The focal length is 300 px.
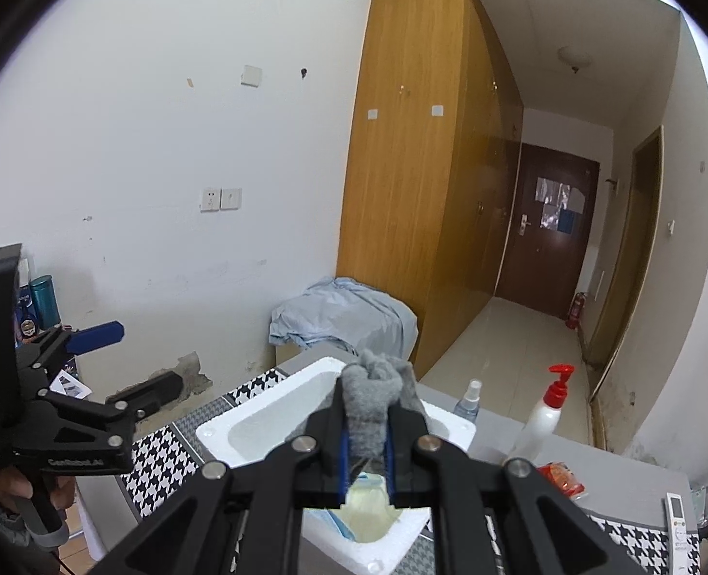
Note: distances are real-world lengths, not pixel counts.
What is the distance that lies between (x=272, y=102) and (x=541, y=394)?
2.315m

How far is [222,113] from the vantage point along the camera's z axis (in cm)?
89.9

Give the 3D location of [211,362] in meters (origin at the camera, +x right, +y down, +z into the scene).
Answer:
(-0.636, 0.321, 1.182)

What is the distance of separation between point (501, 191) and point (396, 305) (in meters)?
1.830

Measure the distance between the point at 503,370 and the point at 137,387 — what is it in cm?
225.8

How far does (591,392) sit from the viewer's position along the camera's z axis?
1.600 metres

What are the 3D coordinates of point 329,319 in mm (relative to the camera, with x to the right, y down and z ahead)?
(-108, 142, 1311)

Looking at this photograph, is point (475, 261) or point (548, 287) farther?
point (548, 287)

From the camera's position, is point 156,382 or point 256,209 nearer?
point 156,382

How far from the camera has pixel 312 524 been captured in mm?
135

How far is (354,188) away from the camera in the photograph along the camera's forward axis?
1.555 meters

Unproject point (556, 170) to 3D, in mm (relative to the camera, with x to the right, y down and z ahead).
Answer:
(2395, -1459, 2739)

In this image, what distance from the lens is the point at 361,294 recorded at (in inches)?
60.81

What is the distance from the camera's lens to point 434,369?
1.905m

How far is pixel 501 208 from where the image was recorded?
2607 mm

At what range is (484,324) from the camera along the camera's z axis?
8.862ft

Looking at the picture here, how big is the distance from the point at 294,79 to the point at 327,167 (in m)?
0.504

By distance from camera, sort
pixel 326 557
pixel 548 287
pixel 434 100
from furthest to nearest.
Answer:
pixel 548 287 > pixel 434 100 > pixel 326 557

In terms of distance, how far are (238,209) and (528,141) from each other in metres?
3.486

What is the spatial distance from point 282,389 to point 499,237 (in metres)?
3.203

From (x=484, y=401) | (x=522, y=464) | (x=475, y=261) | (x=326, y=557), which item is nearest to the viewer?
(x=522, y=464)

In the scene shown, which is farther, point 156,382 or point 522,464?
point 156,382

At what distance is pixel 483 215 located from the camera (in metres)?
1.974
